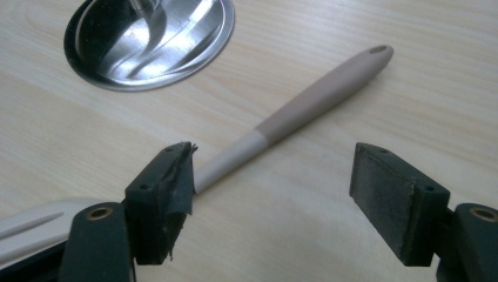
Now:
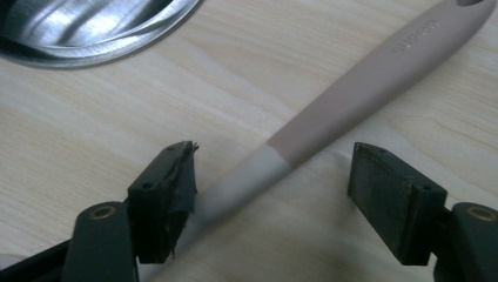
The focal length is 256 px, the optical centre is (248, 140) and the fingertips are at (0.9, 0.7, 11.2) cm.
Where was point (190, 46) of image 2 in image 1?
[209, 79]
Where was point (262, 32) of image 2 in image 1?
[254, 70]
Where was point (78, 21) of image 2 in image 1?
[142, 64]
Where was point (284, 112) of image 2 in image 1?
[265, 115]
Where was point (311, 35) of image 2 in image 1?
[285, 72]
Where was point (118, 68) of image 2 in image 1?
[164, 91]
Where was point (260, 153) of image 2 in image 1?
[250, 136]
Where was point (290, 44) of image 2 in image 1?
[272, 77]
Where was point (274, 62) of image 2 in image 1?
[261, 87]
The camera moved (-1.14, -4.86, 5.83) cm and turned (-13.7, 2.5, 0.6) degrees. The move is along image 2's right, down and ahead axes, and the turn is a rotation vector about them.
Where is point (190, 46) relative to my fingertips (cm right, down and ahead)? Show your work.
Match in image 1: (209, 79)
Lens distortion: small
Without the rotation = (209, 79) rotated by (13.7, -2.5, -0.6) degrees = (192, 9)
Disparity in y = 9 - 46 = -37 px
Pixels from centre = 9 - 140 = -131 px
Depth = (focal length * move down - pixels from centre * move ahead) / disparity = (256 * (-4.86) - (-131) * 5.83) / (-37) = (-1244.16 - (-763.73)) / (-37) = -480.43 / (-37) = 13.0 cm
Right of the camera = (x - centre x) * depth / focal length = (190 - 248) * 13.0 / 256 = -2.9 cm
Down from the camera = (y - centre y) * depth / focal length = (46 - 140) * 13.0 / 256 = -4.8 cm
Offset = (right, down, depth) - fingertips = (-2.9, -4.8, 13.0) - (0.9, 0.7, 11.2) = (-3.8, -5.5, 1.8) cm
Would the fingertips close on that exact spot? no
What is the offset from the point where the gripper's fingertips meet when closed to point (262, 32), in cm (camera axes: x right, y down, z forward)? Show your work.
Match in image 1: (254, 70)
Lens distortion: small
Without the rotation = (254, 70) rotated by (13.7, -2.5, -0.6) degrees = (242, -2)
Disparity in y = -2 - 32 = -34 px
Pixels from centre = -2 - 140 = -142 px
Depth = (focal length * move down - pixels from centre * move ahead) / disparity = (256 * (-4.86) - (-142) * 5.83) / (-34) = (-1244.16 - (-827.86)) / (-34) = -416.3 / (-34) = 12.2 cm
Right of the camera = (x - centre x) * depth / focal length = (262 - 248) * 12.2 / 256 = 0.7 cm
Down from the camera = (y - centre y) * depth / focal length = (32 - 140) * 12.2 / 256 = -5.1 cm
Offset = (right, down, depth) - fingertips = (0.7, -5.1, 12.2) - (0.9, 0.7, 11.2) = (-0.2, -5.8, 1.0) cm
Would the fingertips close on that exact spot? no
